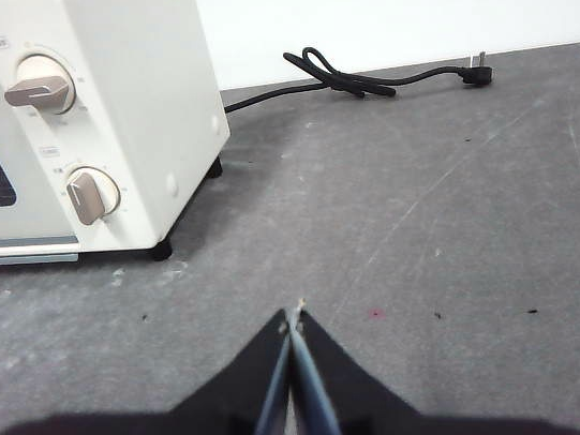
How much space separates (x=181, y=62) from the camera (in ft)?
1.344

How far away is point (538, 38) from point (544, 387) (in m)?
0.608

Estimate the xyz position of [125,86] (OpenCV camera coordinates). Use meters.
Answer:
(-0.109, -0.087, 0.325)

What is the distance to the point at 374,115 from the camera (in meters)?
0.586

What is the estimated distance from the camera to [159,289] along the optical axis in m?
0.359

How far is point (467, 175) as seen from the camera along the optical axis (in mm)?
425

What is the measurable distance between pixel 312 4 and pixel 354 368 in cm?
69.4

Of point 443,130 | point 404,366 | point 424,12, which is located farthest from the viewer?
point 424,12

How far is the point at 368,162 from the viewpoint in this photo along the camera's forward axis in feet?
1.581

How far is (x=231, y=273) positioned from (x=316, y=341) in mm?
261

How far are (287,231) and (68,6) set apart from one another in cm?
21.7

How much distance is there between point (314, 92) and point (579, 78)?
1.077ft

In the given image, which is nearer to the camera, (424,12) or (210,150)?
(210,150)

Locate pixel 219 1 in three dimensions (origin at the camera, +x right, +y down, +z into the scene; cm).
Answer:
(-10.3, -31.5, 71.5)

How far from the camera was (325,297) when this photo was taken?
12.67 inches

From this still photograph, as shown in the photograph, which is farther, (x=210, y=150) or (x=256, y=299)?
(x=210, y=150)

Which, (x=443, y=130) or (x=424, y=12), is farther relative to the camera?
(x=424, y=12)

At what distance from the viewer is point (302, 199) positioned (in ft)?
1.442

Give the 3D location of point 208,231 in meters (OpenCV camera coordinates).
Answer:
(-0.071, 0.013, 0.418)

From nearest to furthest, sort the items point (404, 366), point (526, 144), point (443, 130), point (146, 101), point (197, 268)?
point (404, 366) → point (146, 101) → point (197, 268) → point (526, 144) → point (443, 130)

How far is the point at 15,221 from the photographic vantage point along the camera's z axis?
1.207 ft

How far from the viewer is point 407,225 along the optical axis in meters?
0.376

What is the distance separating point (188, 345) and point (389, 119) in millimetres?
373
